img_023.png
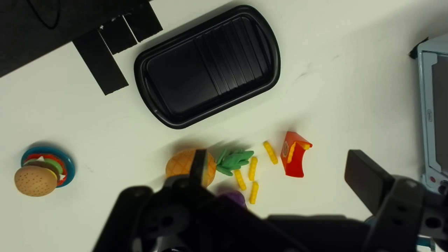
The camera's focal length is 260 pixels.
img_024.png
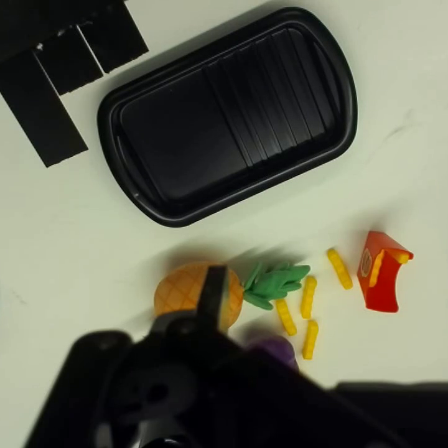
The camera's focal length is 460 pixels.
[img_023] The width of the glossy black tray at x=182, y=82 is 15.6 cm.
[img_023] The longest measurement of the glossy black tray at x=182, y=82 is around 26.4 cm.
